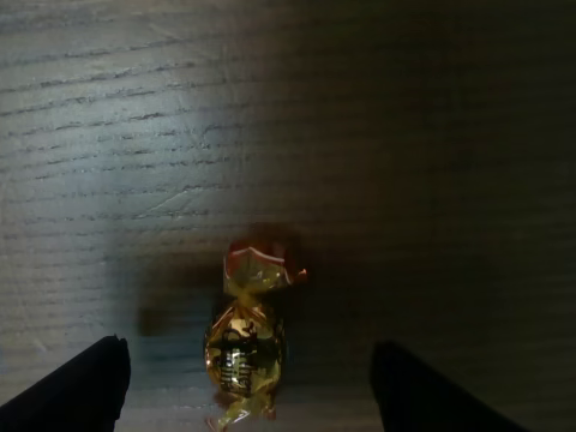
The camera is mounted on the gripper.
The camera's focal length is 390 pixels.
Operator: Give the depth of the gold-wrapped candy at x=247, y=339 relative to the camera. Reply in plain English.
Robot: Roughly 9.5 cm.
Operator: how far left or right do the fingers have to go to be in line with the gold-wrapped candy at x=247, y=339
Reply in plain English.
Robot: Estimate: 0.2 cm left.
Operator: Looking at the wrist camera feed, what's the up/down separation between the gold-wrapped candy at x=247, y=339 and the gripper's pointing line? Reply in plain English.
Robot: You need 0.3 cm up.
